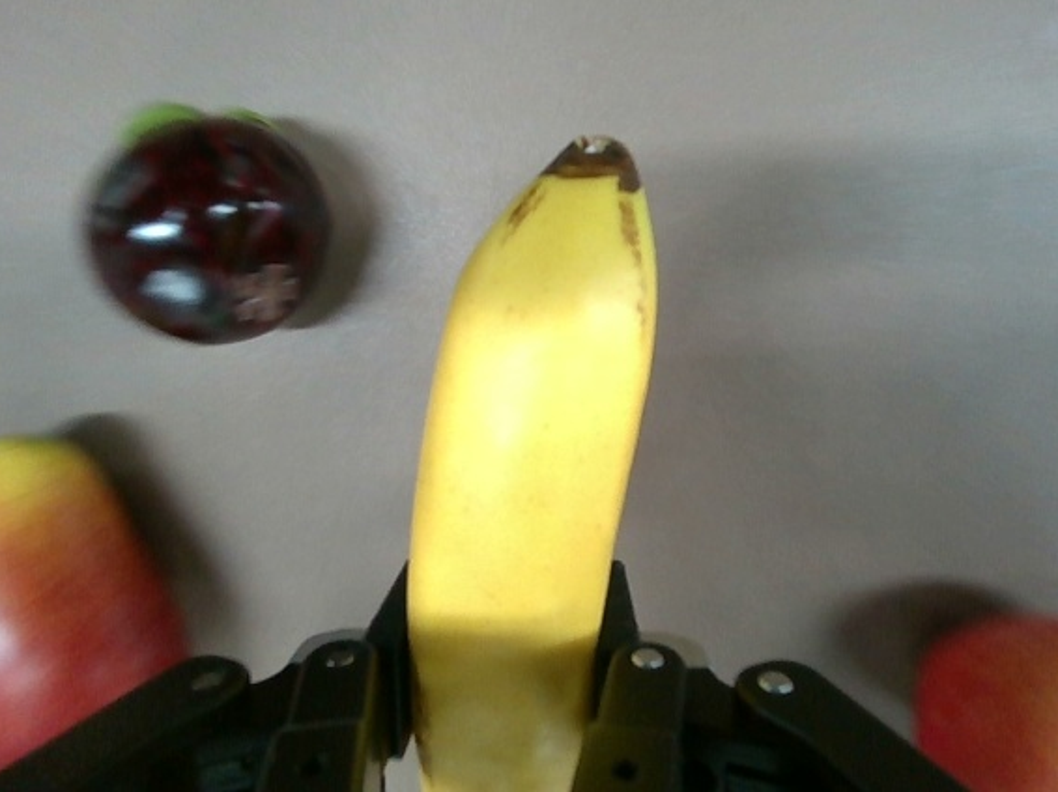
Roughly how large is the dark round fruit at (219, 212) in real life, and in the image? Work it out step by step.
Real size ≈ 5.9 cm
Opposite edges: (147, 324), (272, 131)
Apparent size = √((272 - 147)² + (324 - 131)²) = 230 px
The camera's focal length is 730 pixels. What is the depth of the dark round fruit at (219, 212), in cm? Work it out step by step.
Distance from the camera = focal length · real size / apparent size = 730 · 5.9 / 230 = 18.7 cm
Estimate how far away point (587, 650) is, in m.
0.121
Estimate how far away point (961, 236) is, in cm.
21.5
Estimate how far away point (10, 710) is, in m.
0.195
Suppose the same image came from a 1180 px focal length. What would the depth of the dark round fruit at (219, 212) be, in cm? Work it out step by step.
Distance from the camera = focal length · real size / apparent size = 1180 · 5.9 / 230 = 30.3 cm
